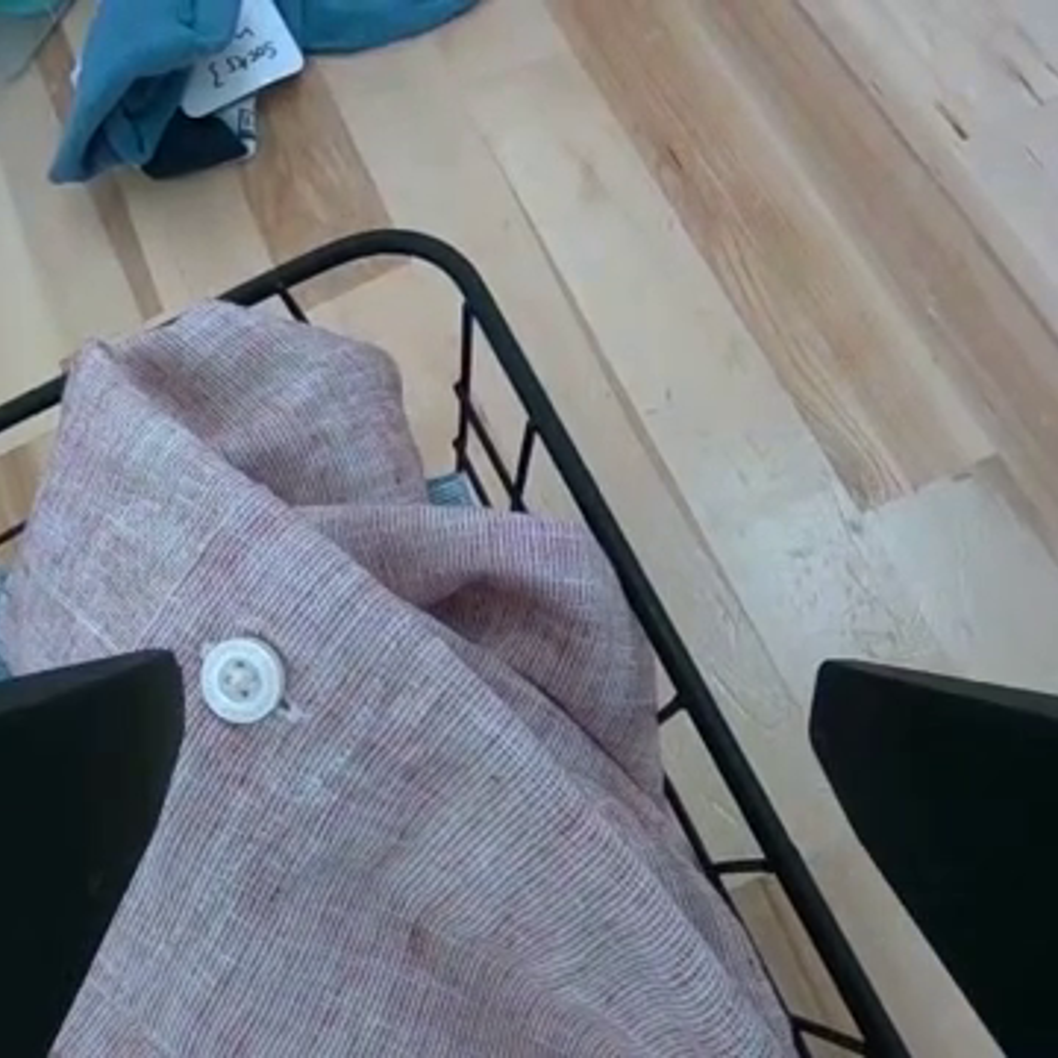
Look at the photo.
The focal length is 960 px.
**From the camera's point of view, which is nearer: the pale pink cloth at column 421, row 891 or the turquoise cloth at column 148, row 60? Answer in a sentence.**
It looks like the pale pink cloth is nearer.

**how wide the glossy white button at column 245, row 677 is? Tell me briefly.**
Approximately 13 millimetres.

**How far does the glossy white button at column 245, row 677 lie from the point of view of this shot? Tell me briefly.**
145 millimetres, roughly.

